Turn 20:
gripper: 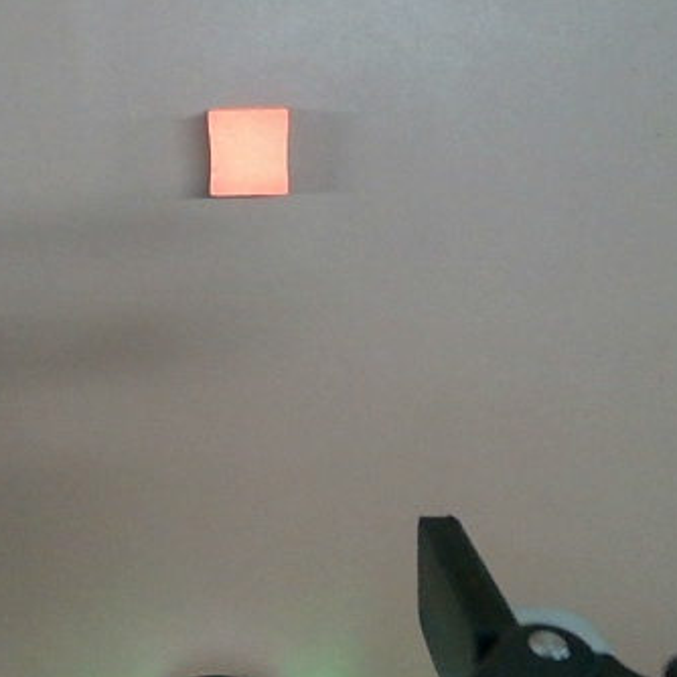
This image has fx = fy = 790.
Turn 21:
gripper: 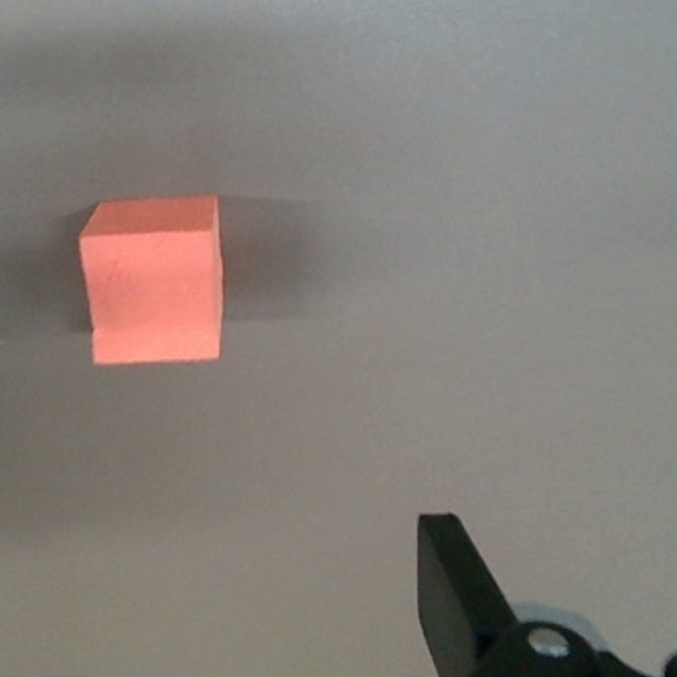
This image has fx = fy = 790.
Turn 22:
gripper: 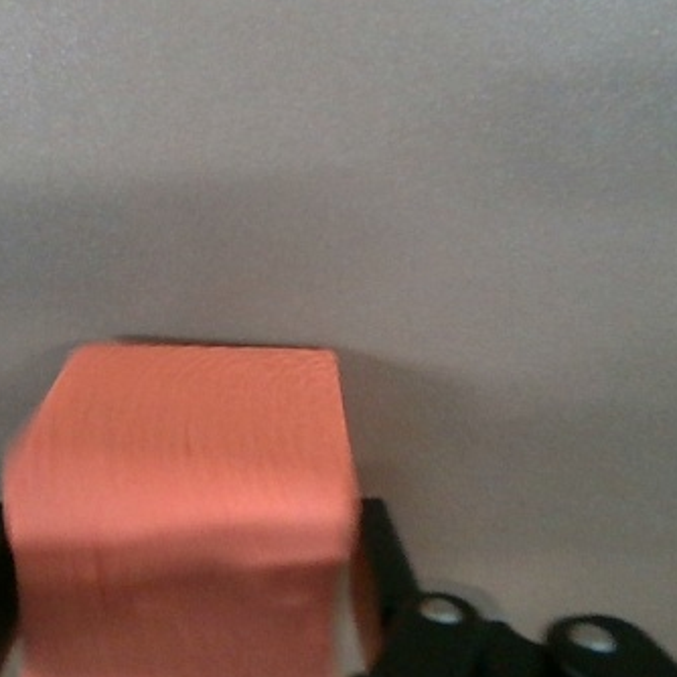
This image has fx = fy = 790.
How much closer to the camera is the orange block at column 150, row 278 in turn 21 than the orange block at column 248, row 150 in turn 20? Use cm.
23.3 centimeters
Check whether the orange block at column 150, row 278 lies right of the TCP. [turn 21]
no
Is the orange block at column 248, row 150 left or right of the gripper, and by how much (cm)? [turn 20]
right: 2.1 centimeters
